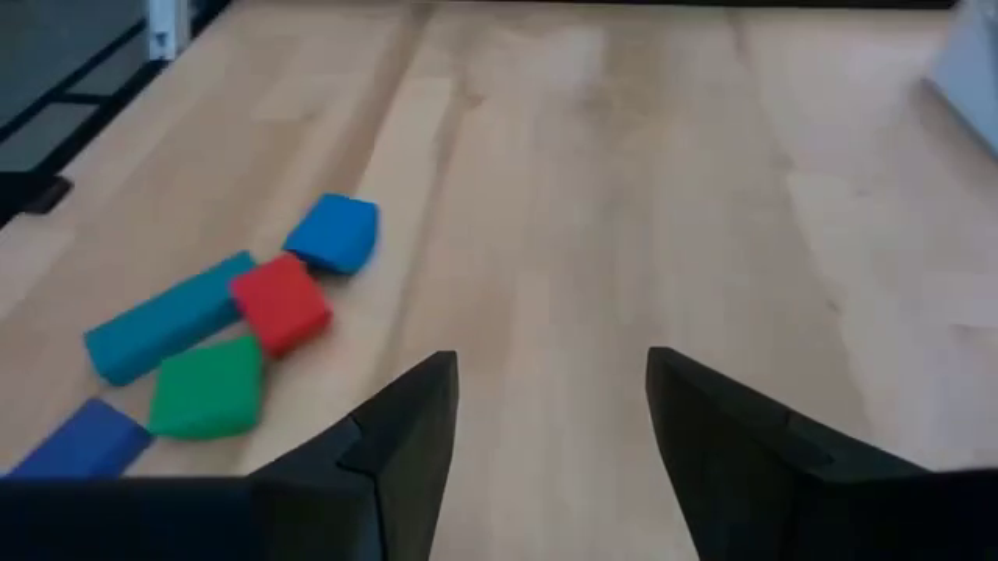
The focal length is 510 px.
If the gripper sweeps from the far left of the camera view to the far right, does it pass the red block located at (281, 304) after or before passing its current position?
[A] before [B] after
A

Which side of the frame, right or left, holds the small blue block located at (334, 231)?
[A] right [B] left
B

